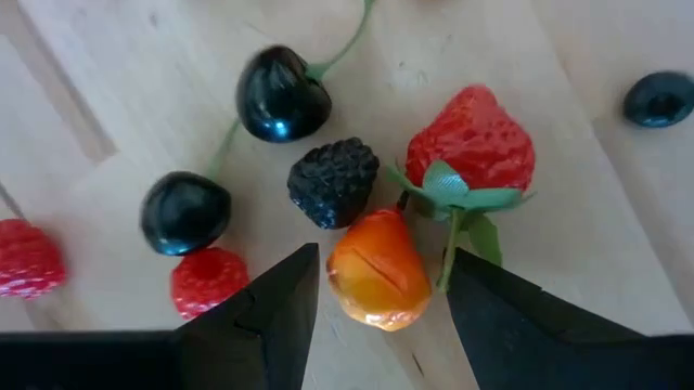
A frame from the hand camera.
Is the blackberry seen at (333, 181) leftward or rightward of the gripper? Left
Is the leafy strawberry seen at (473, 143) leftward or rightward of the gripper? Right
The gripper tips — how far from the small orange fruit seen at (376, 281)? 2.2 centimetres
